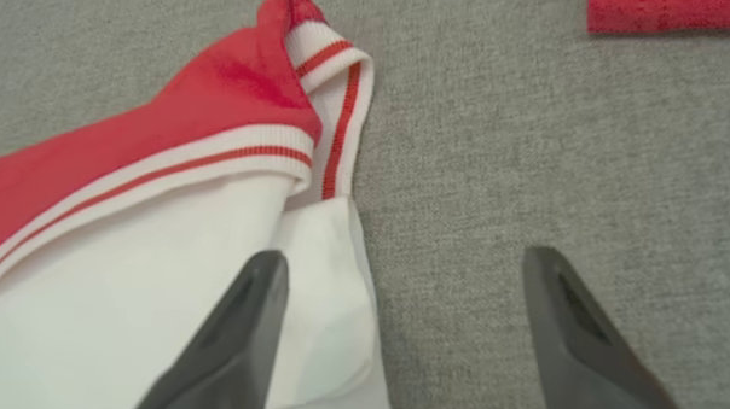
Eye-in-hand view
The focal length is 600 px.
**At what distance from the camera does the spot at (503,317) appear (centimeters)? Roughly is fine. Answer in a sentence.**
The estimated depth of the spot at (503,317) from the camera is 12 cm.

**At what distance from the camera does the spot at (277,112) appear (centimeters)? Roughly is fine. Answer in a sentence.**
The estimated depth of the spot at (277,112) from the camera is 14 cm.

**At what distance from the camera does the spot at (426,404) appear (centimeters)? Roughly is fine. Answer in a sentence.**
The estimated depth of the spot at (426,404) from the camera is 12 cm.

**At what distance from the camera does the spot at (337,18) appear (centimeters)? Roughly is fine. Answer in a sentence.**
The estimated depth of the spot at (337,18) from the camera is 18 cm.

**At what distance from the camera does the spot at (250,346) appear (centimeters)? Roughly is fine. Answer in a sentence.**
The estimated depth of the spot at (250,346) from the camera is 8 cm.

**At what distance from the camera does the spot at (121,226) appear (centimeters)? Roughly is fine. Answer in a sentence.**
The estimated depth of the spot at (121,226) from the camera is 14 cm.

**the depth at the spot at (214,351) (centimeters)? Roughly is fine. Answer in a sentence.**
From the viewpoint of this photo, the spot at (214,351) is 8 cm away.

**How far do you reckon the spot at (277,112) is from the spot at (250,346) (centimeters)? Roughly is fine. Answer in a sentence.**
The estimated distance from the spot at (250,346) to the spot at (277,112) is 7 cm.

